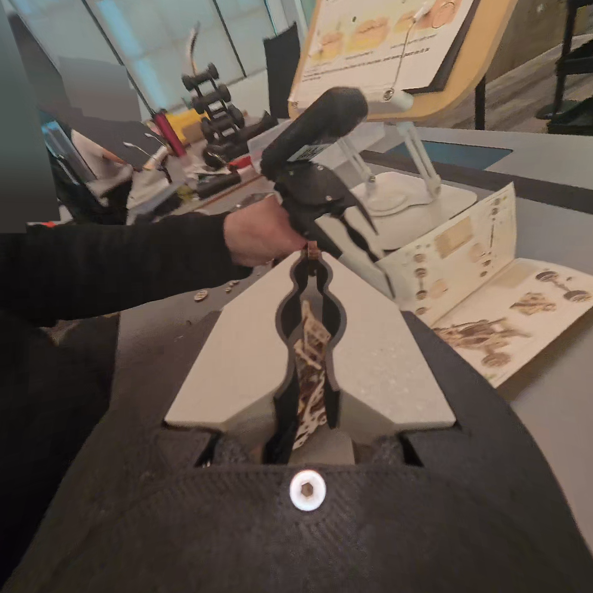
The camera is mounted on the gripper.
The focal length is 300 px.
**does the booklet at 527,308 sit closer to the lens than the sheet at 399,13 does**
Yes

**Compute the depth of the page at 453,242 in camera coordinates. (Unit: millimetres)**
The camera is 266 mm from the page at 453,242.

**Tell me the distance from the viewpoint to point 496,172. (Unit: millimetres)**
439 mm, roughly.

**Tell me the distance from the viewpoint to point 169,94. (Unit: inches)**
It's roughly 172.8 in from the lens.

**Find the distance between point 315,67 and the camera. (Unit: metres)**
0.432 m or so.

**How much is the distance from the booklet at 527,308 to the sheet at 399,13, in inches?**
They're about 13.3 in apart.

